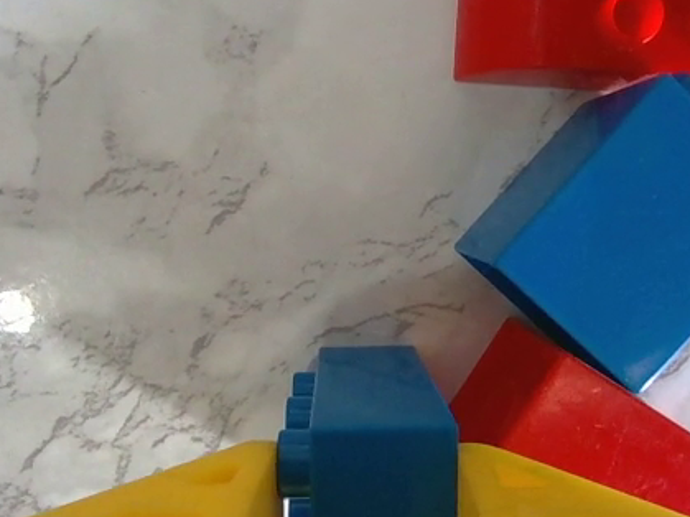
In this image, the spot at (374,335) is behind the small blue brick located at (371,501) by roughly 4.7cm.
